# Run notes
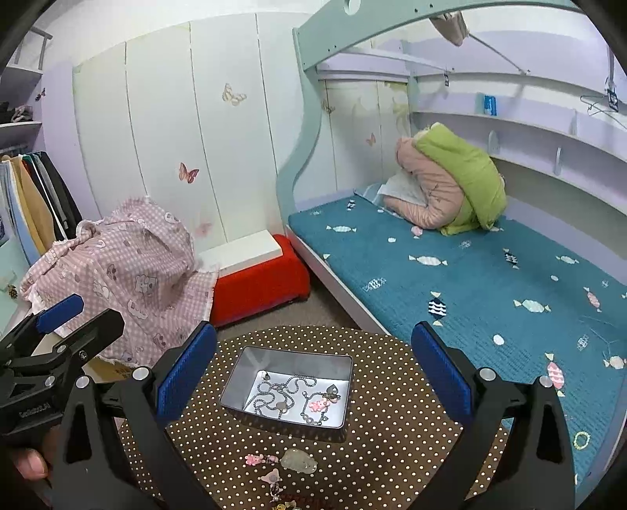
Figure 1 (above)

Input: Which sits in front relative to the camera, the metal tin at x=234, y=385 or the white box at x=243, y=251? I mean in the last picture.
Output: The metal tin, I think.
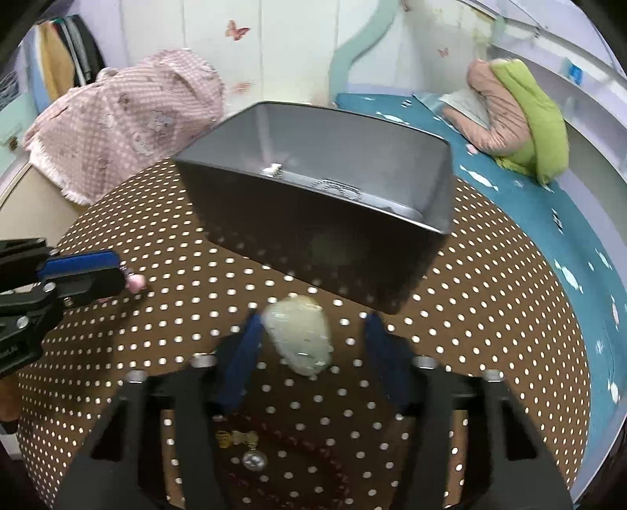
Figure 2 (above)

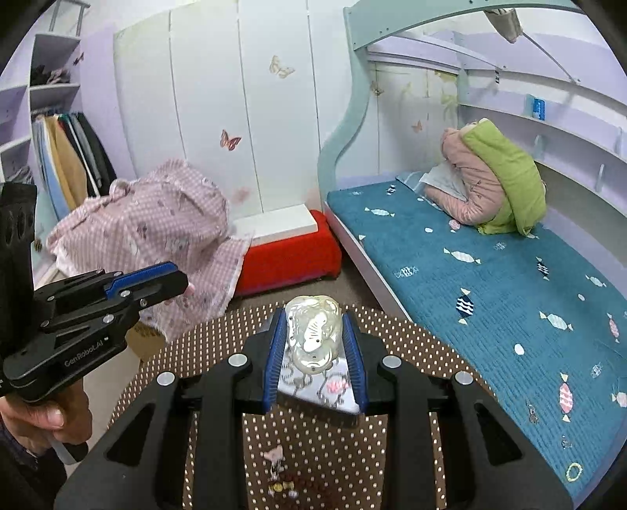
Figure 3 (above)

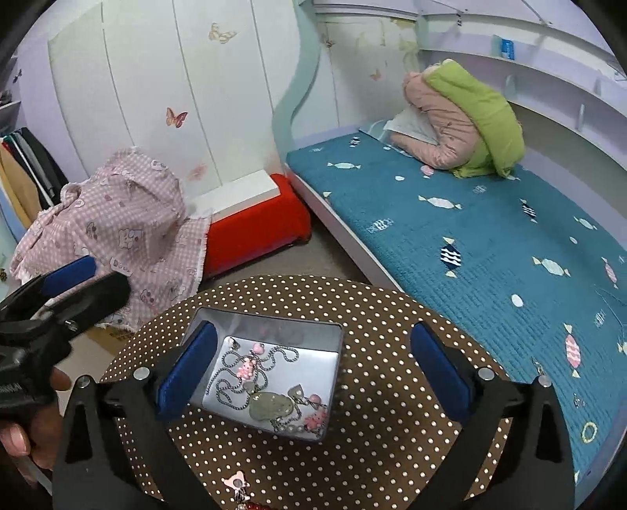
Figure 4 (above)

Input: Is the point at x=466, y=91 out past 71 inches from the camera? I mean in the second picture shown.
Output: no
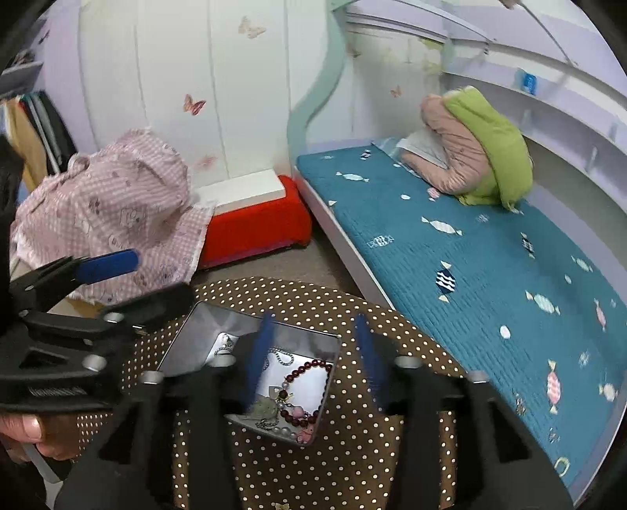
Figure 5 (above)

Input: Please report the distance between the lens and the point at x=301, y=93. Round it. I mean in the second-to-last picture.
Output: The depth is 45 inches.
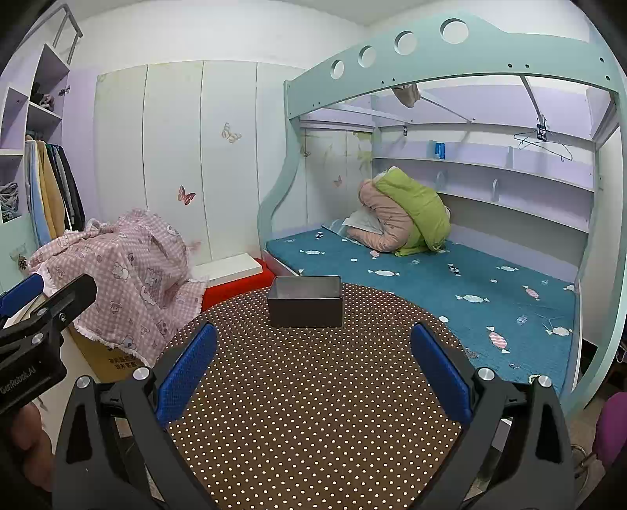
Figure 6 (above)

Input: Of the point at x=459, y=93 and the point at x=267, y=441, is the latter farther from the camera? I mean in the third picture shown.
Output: no
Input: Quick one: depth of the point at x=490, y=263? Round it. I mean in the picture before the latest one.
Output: The camera is 27 inches from the point at x=490, y=263.
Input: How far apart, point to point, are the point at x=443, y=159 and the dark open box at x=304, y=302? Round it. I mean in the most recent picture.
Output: Best guess: 65 inches.
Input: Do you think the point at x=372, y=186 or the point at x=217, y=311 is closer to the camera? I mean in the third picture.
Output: Looks like the point at x=217, y=311.
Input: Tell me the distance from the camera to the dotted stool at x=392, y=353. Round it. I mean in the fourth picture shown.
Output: I'd say 9 inches.
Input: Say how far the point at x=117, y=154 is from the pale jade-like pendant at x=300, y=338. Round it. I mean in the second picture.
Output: About 29 inches, straight-line.
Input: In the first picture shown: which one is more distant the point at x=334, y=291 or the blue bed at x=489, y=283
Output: The point at x=334, y=291 is further.
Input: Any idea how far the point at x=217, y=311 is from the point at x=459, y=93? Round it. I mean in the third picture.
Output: I'd say 84 inches.
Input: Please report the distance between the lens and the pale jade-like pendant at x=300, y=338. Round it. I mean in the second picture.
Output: Approximately 5 inches.
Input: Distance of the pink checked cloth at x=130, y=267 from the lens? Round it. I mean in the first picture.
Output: 27 inches, roughly.
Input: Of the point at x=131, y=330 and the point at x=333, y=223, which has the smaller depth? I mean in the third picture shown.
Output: The point at x=131, y=330 is closer.
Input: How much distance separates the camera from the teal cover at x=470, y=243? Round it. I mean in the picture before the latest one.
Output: It's 30 inches away.
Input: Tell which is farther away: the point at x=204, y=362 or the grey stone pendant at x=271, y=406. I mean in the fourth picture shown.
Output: The grey stone pendant at x=271, y=406 is deeper.
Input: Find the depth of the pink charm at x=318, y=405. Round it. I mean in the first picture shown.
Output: Approximately 11 inches.
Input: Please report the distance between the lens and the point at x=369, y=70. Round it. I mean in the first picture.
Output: Its depth is about 49 inches.
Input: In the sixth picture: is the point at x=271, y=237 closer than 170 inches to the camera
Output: yes
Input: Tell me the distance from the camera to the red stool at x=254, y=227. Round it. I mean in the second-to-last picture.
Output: Close to 47 inches.
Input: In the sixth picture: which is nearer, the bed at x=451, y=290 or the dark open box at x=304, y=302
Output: The dark open box is closest.
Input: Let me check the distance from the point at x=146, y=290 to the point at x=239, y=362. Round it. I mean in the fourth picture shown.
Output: The distance is about 26 inches.
